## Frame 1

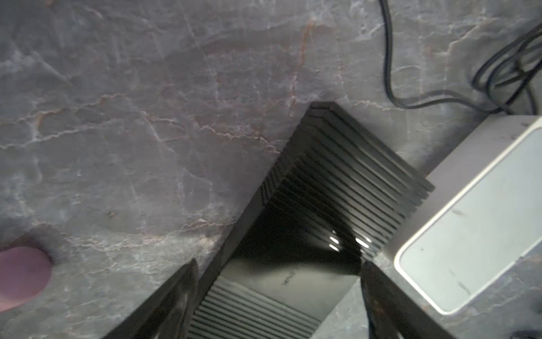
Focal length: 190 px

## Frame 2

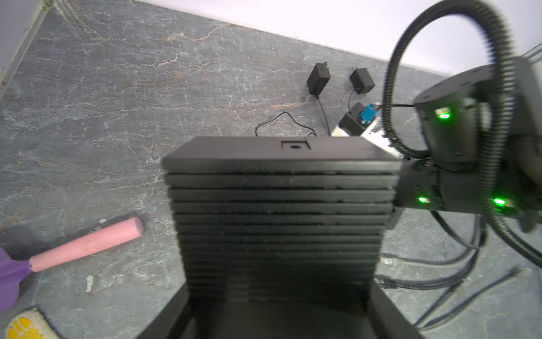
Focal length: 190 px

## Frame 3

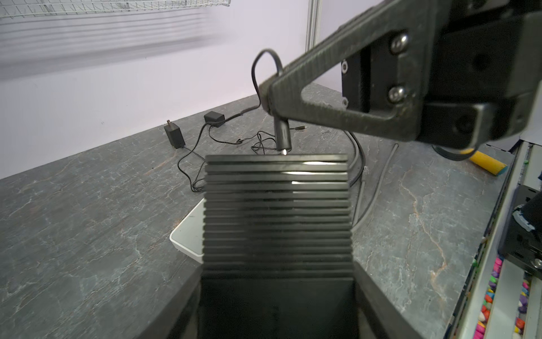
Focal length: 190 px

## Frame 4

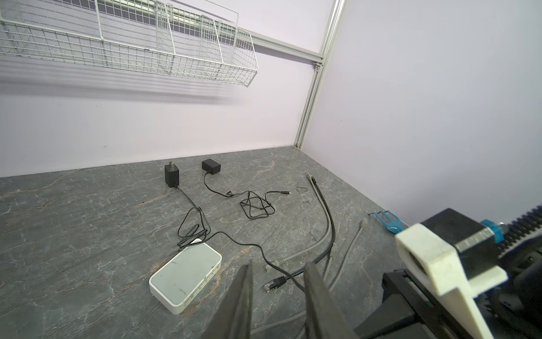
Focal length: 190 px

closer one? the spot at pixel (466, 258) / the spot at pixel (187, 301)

The spot at pixel (466, 258).

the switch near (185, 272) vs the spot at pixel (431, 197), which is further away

The spot at pixel (431, 197).

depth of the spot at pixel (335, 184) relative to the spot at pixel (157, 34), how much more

26.8 centimeters.

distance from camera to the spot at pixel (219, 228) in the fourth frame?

44.6 centimeters.

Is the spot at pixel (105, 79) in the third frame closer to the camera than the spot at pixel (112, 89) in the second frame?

No.

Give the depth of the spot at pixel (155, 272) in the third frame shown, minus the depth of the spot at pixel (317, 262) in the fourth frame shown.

-15.1 centimeters.

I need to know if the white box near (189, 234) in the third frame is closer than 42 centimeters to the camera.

Yes.

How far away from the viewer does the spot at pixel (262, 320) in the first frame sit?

10.2 centimeters.

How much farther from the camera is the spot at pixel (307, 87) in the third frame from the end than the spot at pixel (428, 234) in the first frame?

31.6 centimeters.

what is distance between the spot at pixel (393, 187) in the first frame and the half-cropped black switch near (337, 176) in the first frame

2.8 centimeters.

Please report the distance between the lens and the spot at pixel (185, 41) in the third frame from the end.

38.0 centimeters.

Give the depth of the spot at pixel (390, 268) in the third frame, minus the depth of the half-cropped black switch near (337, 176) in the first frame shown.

18.6 centimeters.

